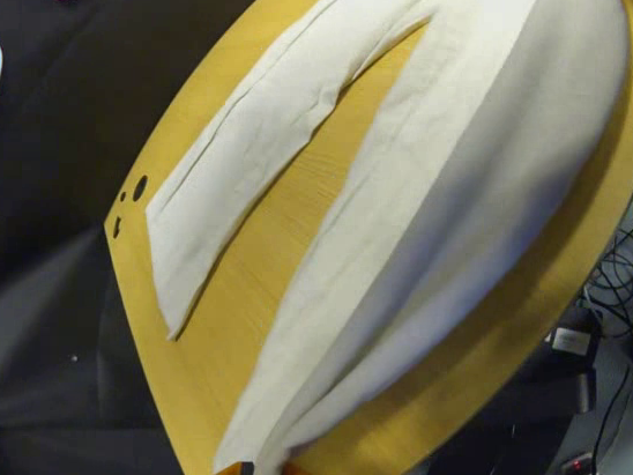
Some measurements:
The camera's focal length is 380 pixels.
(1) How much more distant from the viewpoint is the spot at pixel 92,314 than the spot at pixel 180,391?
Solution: approx. 14.1 inches
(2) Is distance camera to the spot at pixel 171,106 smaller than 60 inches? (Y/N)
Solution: Y
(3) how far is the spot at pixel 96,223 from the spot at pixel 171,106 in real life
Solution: approx. 13.5 inches
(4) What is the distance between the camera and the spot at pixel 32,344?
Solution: approx. 22.1 inches
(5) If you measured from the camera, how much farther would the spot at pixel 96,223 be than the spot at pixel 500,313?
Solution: approx. 22.6 inches
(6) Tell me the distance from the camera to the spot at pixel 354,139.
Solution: approx. 11.1 inches
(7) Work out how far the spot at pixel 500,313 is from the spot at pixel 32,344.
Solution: approx. 31.5 inches
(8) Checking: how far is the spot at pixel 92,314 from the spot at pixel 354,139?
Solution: approx. 27.9 inches
